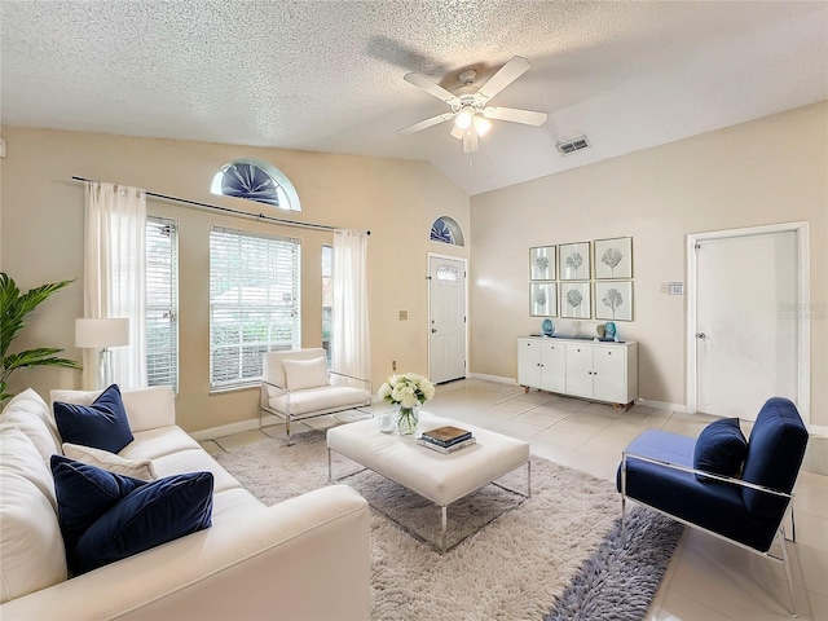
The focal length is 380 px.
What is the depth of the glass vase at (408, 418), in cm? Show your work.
Opposite edges: (407, 408), (407, 435)
Real size: about 18.6 cm
Apparent size = 435 - 408 = 27 px
Depth = focal length * real size / apparent size = 380 * 18.6 / 27 = 261.8 cm
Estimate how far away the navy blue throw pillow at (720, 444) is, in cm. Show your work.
Opposite edges: (724, 417), (725, 478)
Real size: about 30.4 cm
Apparent size = sqrt((725 - 724)^2 + (478 - 417)^2) = 61 px
Depth = focal length * real size / apparent size = 380 * 30.4 / 61 = 189.4 cm
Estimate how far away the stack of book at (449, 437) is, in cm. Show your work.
Opposite edges: (422, 446), (471, 432)
Real size: about 32.1 cm
Apparent size = sqrt((471 - 422)^2 + (446 - 432)^2) = 51 px
Depth = focal length * real size / apparent size = 380 * 32.1 / 51 = 239.2 cm
